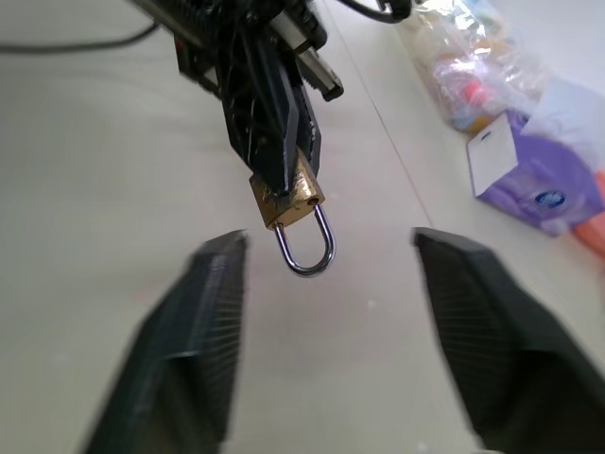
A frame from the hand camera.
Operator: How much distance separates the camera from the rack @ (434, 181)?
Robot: no rack visible
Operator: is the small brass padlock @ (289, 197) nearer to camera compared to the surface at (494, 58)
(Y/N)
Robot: Y
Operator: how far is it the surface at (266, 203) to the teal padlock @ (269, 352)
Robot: not found
